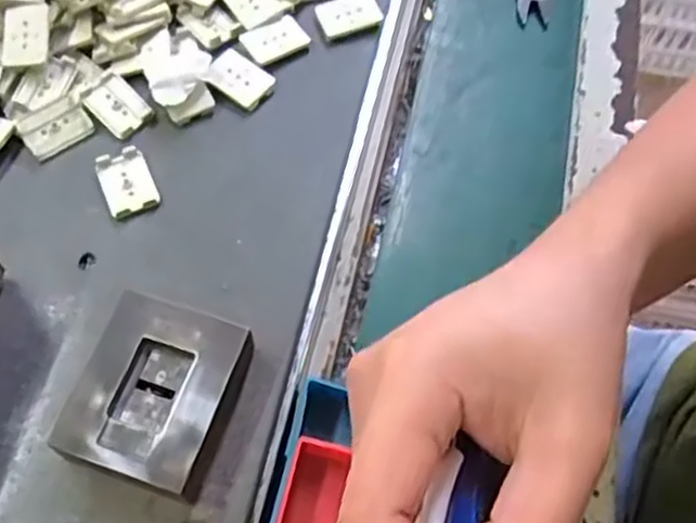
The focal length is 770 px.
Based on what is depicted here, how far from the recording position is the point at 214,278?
1.312 ft

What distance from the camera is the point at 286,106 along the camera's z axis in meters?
0.445

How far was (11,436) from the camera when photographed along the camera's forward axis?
35.8 centimetres

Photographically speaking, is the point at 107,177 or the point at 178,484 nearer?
the point at 178,484

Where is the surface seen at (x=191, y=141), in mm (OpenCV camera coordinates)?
(-90, -69, 436)

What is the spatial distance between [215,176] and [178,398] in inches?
5.33

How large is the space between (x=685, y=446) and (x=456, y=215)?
180 millimetres

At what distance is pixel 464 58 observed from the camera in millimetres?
512

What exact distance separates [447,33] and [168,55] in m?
0.192

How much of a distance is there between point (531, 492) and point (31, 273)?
0.968 feet

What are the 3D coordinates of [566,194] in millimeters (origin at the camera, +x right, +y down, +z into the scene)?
(132, -40, 468)

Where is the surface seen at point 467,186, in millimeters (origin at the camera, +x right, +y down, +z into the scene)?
(72, -46, 467)

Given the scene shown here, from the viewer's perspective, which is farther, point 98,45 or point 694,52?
point 694,52

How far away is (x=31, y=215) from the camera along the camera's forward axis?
0.413m

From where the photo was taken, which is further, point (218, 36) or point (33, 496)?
point (218, 36)

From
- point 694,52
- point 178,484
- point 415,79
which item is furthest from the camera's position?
point 694,52

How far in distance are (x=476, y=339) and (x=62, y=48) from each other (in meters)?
0.355

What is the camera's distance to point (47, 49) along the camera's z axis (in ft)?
1.424

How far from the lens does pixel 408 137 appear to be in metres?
0.488

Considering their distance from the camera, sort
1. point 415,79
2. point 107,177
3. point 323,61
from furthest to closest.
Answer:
point 415,79 → point 323,61 → point 107,177

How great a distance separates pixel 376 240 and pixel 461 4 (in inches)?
7.40

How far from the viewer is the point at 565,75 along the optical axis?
19.94 inches

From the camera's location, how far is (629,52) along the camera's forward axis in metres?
0.511
